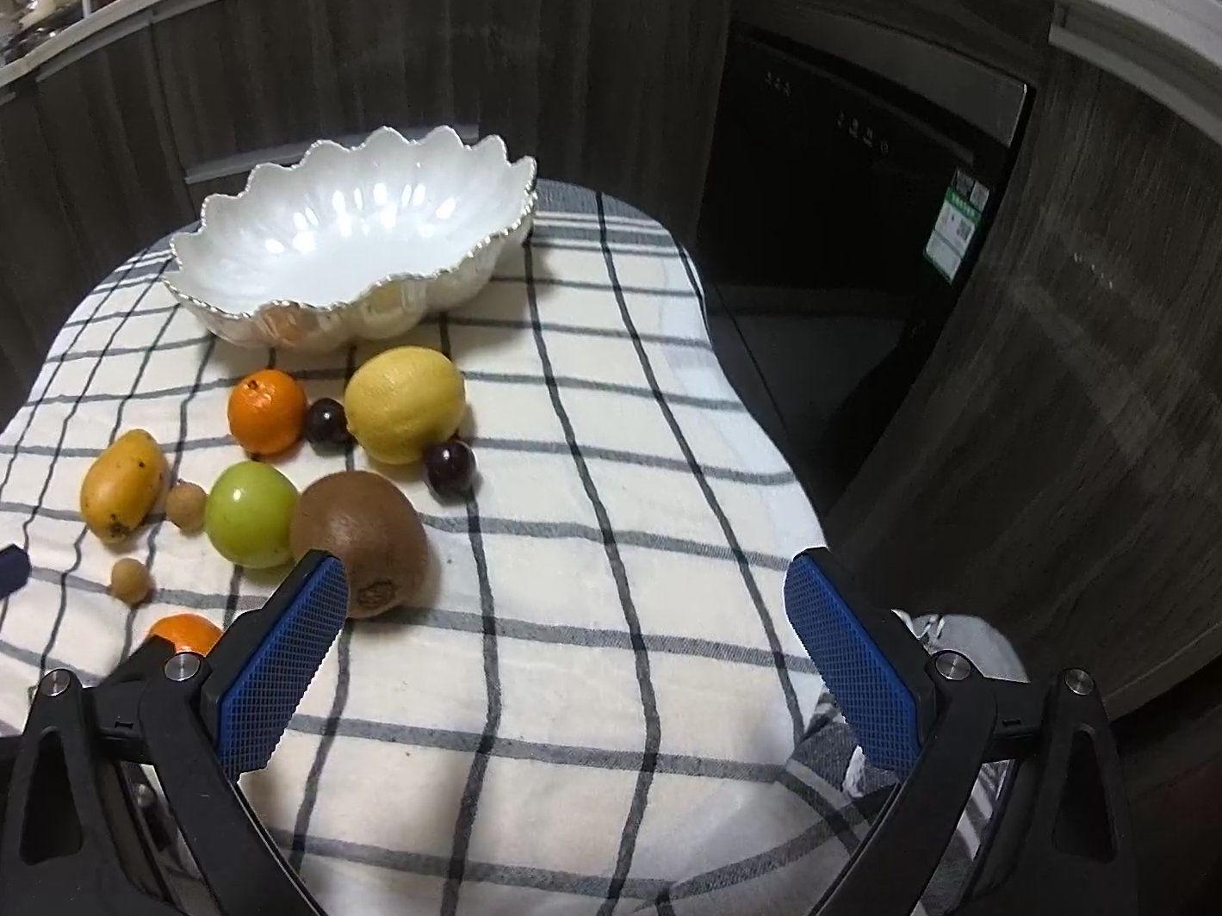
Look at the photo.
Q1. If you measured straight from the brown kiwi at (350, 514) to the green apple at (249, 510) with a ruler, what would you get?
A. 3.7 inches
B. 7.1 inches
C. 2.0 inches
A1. C

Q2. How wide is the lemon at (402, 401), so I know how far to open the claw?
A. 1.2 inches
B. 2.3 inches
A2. B

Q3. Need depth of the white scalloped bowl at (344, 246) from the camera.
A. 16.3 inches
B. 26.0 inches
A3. A

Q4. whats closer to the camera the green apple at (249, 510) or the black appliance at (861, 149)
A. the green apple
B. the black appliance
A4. A

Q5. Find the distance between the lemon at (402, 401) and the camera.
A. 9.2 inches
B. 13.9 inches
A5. A

